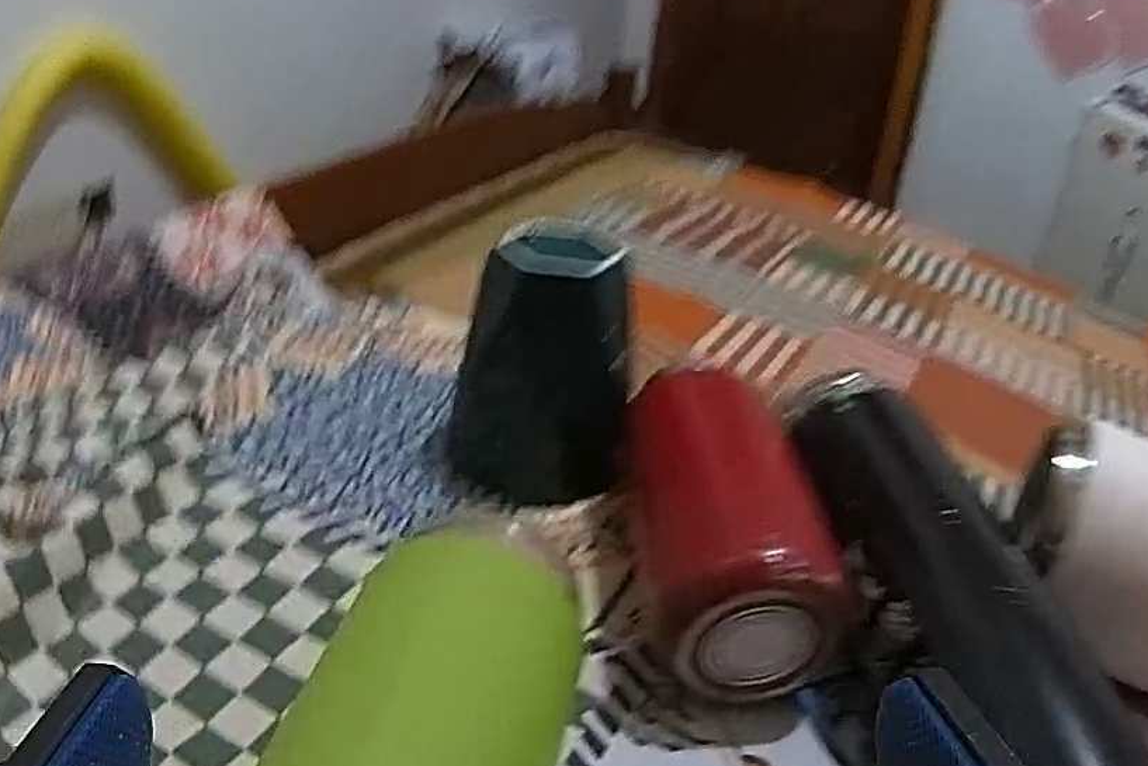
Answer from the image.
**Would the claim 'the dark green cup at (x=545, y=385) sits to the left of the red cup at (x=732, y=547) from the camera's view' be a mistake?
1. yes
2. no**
2

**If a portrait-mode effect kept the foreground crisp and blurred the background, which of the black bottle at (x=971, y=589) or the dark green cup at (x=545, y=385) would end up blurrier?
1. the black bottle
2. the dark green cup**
2

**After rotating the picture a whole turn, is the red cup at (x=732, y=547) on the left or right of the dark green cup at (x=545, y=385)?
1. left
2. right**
2

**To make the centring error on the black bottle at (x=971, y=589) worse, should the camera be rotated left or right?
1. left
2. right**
1

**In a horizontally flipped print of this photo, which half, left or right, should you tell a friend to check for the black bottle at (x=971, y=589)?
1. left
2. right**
1

